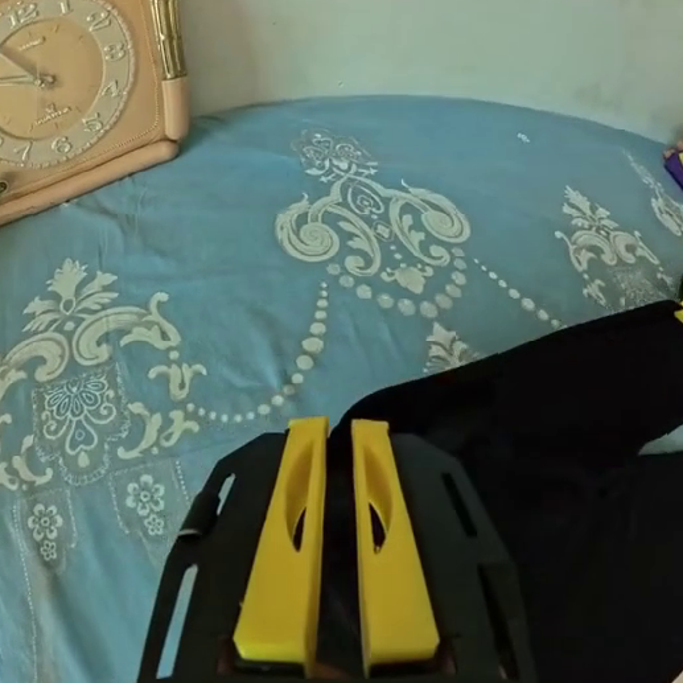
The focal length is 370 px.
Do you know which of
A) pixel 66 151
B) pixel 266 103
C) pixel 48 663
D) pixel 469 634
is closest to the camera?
pixel 469 634

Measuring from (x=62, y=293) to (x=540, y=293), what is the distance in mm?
500

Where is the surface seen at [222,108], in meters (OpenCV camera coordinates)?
(-0.165, -0.348, 0.486)

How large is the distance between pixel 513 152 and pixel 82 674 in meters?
0.784

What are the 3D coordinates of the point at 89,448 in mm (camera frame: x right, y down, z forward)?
(-208, 76, 254)

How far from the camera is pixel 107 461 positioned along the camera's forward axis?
0.825 ft

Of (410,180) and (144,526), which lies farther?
(410,180)

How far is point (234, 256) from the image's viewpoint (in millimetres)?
356

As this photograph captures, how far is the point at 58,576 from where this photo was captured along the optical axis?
198 millimetres

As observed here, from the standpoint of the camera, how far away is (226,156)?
0.430 meters

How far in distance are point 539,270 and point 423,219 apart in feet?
0.466

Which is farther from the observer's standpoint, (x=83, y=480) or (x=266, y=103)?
(x=266, y=103)

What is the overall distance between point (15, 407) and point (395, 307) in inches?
14.48

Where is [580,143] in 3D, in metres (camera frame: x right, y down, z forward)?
(0.438, -0.400, 0.583)

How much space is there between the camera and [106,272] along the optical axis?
1.107ft

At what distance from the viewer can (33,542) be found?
0.678 ft

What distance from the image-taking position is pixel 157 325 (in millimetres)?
314

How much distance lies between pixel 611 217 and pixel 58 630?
32.25 inches

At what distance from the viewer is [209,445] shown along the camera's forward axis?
26.7 centimetres

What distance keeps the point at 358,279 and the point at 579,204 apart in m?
0.383

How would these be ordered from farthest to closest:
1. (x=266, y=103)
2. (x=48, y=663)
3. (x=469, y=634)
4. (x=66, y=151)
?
(x=266, y=103) > (x=66, y=151) > (x=48, y=663) > (x=469, y=634)

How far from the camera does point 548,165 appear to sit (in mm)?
511
